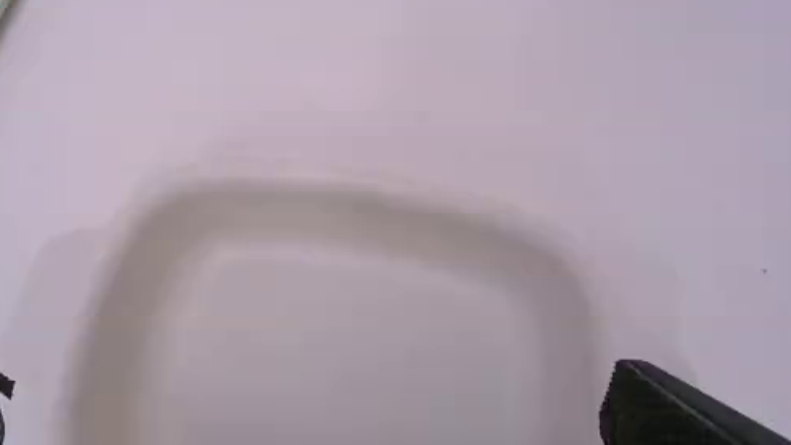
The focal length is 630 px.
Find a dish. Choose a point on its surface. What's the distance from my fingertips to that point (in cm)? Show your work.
Where the fingertips would meet: at (307, 400), depth ≈ 9.5 cm
Dish: at (335, 370), depth ≈ 25.3 cm
Ahead = object depth - fingertip depth = 25.3 - 9.5 = 15.8 cm
Right of the fingertips ≈ 1.2 cm
Down from the fingertips ≈ 4.6 cm
Total distance = sqrt(ahead^2 + right^2 + down^2) = sqrt(15.8^2 + 1.2^2 + 4.6^2) = 16.5 cm
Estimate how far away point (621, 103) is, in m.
0.30
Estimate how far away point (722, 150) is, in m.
0.29
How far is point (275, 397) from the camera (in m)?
0.25
